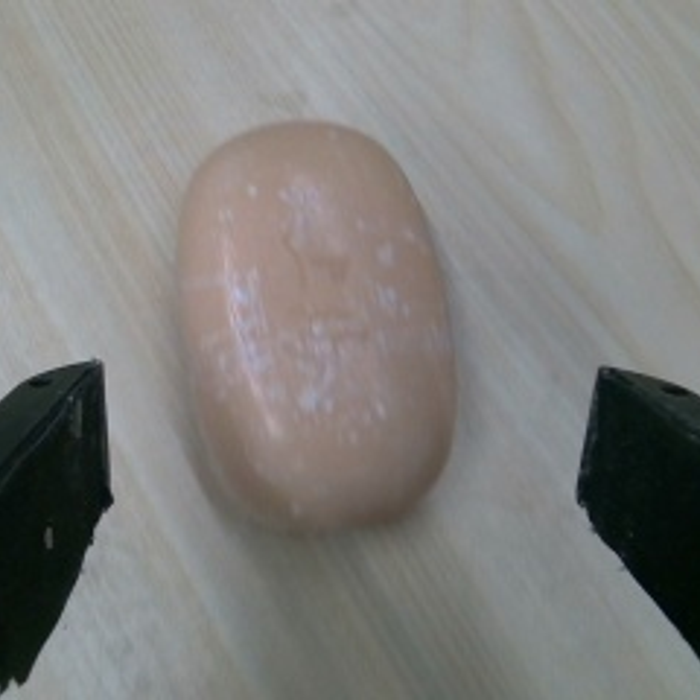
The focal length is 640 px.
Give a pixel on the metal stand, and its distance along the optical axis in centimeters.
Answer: Metal stand not found
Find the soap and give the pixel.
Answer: (316, 319)
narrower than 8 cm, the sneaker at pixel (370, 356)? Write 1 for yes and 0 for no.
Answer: Can't see any sneaker
